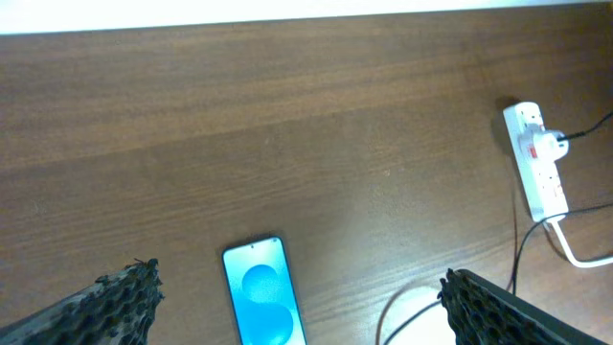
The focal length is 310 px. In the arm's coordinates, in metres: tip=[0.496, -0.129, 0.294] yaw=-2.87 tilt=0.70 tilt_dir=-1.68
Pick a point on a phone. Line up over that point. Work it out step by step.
Phone: pixel (266, 312)
Spot straight below the gripper: (231, 244)
Error right in the image ≈ 0.044 m
Error up in the image ≈ -0.080 m
Image right, in the arm's axes = (cos(yaw), sin(yaw)) = (cos(-2.87), sin(-2.87)) = (-0.963, -0.268)
Image up, in the arm's axes = (-sin(yaw), cos(yaw)) = (0.268, -0.963)
Move = error right × image right + error up × image up = 0.044 × (-0.963, -0.268) + (-0.080) × (0.268, -0.963) = (-0.064, 0.065) m
Goal = tip + move = (0.496, -0.129) + (-0.064, 0.065) = (0.432, -0.064) m
Length of the move = √((-0.064)² + 0.065²) = 0.091 m
Lined up already (within 0.02 m)? 0.091 ≥ 0.02, so no
